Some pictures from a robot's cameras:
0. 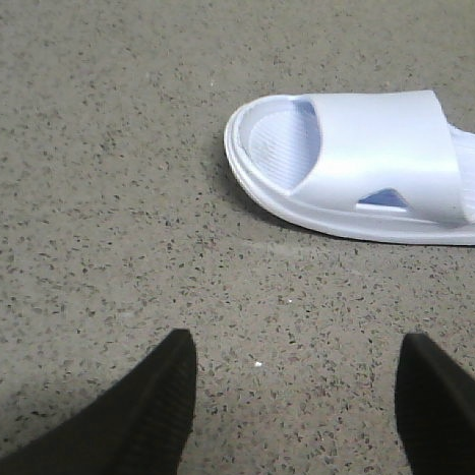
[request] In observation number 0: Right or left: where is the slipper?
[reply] Right
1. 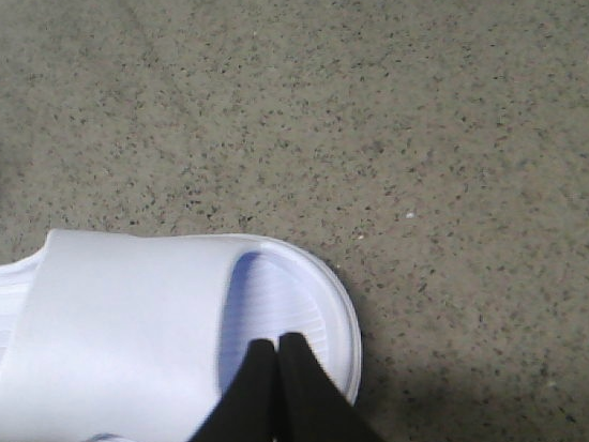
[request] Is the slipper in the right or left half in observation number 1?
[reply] Left
